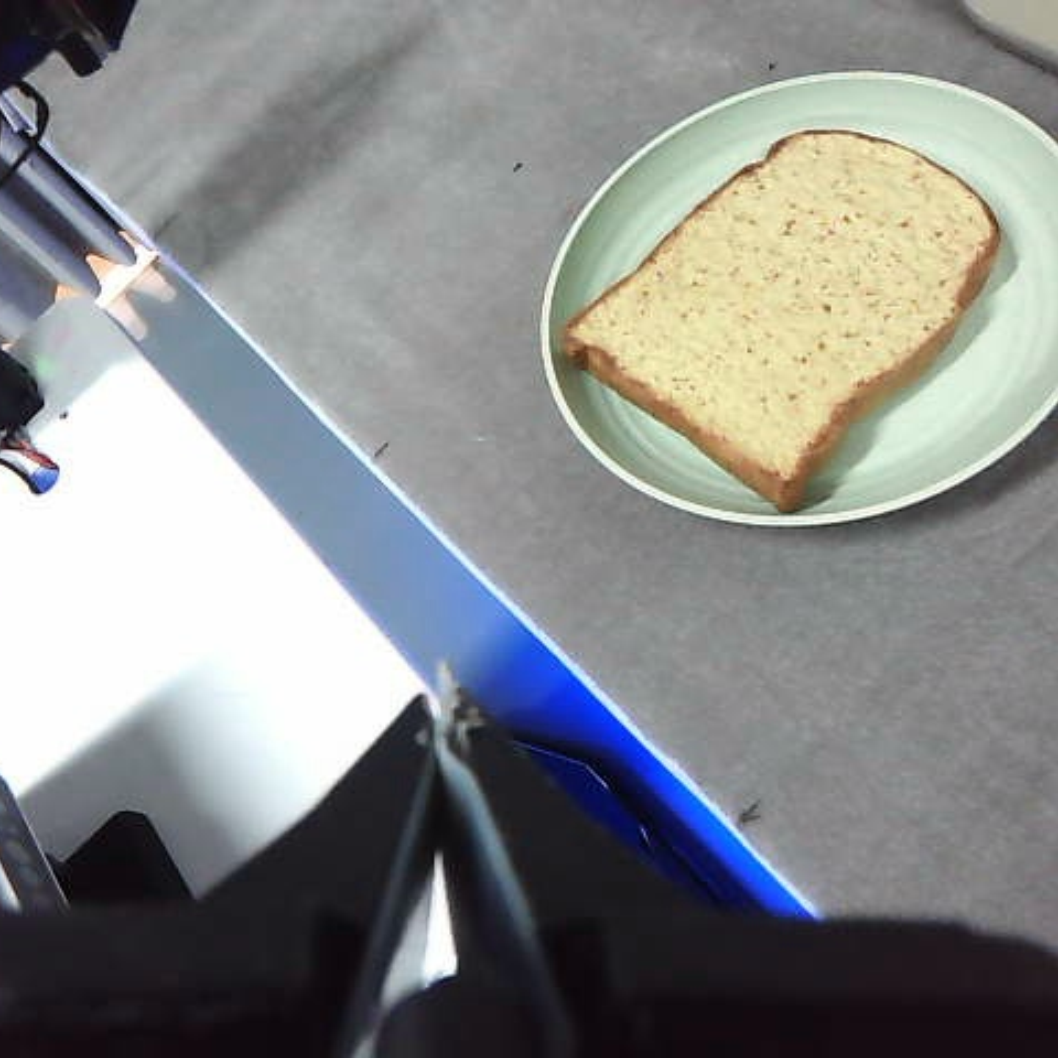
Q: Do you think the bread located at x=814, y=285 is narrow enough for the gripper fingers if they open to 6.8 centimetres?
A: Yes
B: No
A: B
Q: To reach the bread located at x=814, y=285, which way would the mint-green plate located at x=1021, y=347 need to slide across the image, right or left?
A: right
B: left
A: B
